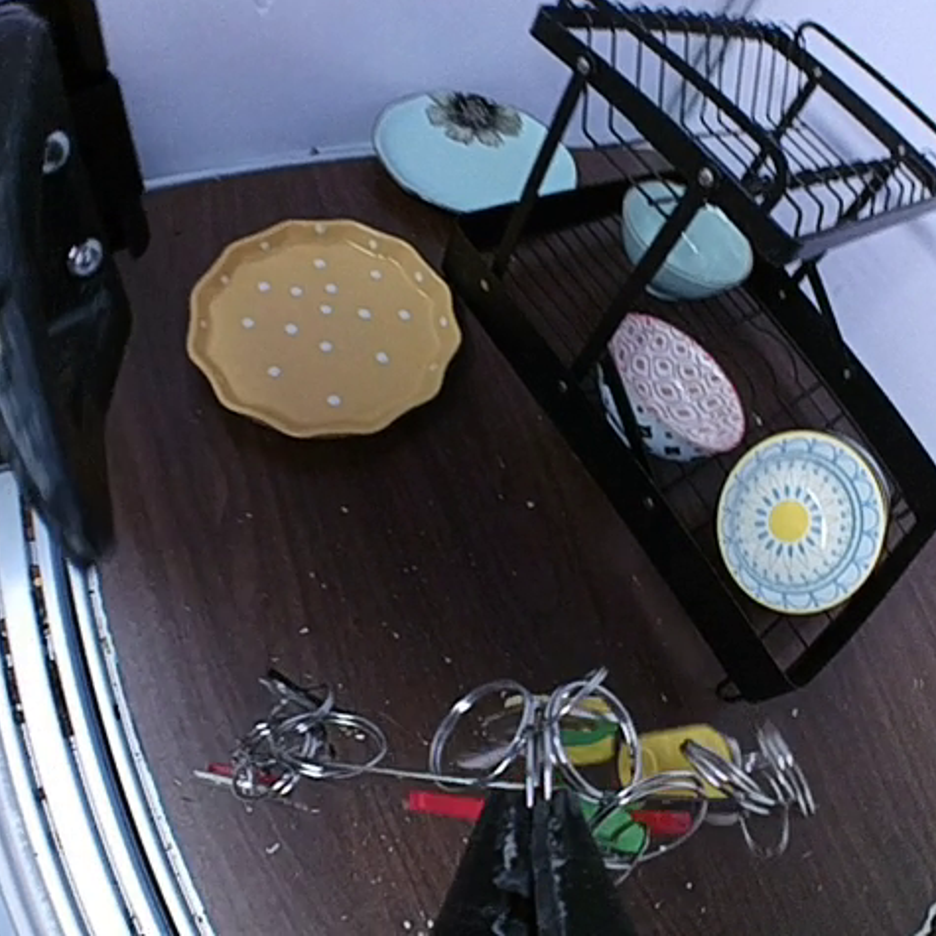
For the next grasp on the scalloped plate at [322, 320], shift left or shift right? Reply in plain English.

Relative to my fingers, the scalloped plate at [322, 320] is on my left.

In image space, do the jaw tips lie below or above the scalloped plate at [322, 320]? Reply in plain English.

In the image, the jaw tips are below the scalloped plate at [322, 320].

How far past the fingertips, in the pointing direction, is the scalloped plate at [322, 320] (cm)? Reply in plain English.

Along the tool axis, the scalloped plate at [322, 320] sits beyond the tool tip by 40.2 cm.

